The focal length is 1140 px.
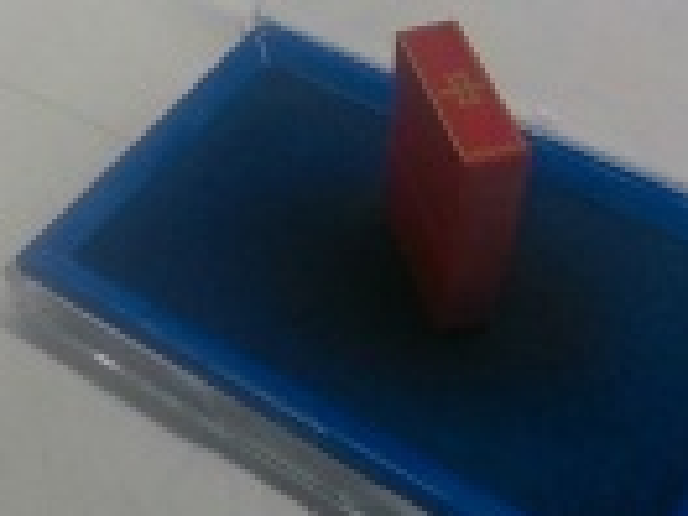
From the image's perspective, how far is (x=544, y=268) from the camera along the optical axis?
218mm

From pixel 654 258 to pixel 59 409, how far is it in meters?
0.114

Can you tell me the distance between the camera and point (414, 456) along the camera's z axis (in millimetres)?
191

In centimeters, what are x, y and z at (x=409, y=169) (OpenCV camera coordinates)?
(1.0, -1.5, 20.5)

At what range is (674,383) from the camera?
20.2 cm

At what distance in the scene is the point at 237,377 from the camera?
0.657 ft

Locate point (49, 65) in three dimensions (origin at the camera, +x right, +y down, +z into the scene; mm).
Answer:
(-73, -48, 278)

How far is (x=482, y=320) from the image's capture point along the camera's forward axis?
0.680 ft

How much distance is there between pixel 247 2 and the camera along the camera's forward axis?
29.2 cm

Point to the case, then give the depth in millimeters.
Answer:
[633,372], 203 millimeters

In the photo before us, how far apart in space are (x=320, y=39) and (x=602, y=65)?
6.3cm

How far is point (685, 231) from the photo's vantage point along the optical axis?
0.729ft

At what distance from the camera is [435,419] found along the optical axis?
0.196 m

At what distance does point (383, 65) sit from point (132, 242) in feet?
0.276

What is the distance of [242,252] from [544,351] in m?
0.058
